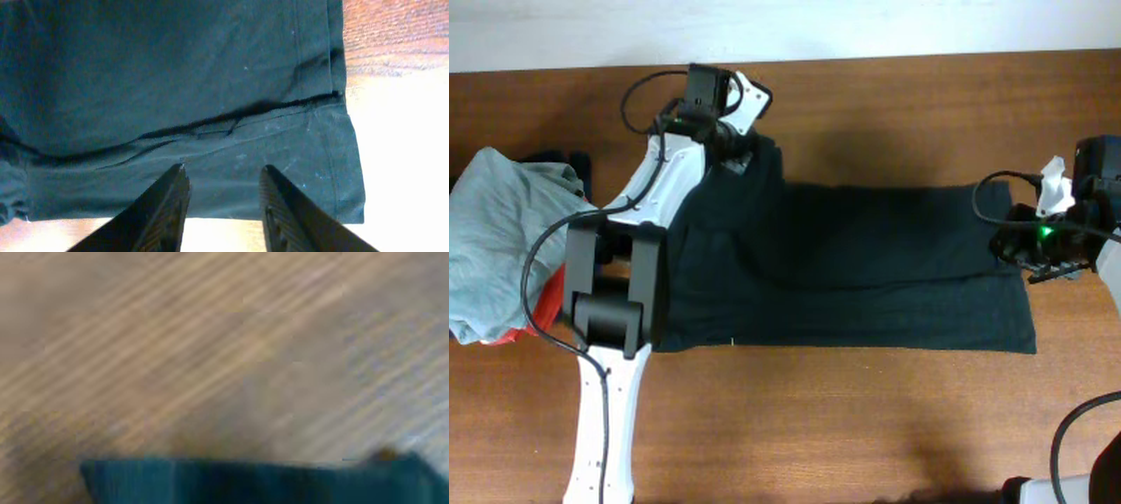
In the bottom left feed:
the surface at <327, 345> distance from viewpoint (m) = 0.113
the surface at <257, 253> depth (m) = 0.116
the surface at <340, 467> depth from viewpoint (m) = 0.108
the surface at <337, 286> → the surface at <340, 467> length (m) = 0.039
